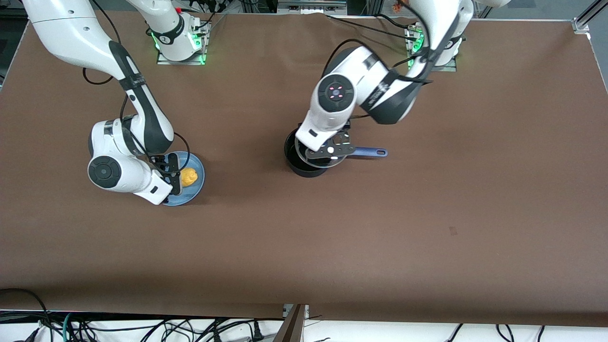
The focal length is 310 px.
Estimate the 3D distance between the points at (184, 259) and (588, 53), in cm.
177.5
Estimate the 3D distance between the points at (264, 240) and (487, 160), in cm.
84.4
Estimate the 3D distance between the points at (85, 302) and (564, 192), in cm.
163.6
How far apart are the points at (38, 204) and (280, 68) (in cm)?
99.1
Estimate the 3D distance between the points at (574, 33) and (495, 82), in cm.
46.8
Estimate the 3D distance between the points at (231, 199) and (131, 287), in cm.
41.0
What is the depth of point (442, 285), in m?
0.985
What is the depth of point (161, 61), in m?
1.259
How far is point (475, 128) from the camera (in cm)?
116.5
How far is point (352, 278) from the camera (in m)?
0.994
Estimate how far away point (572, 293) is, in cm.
98.3
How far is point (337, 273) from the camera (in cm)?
100.0
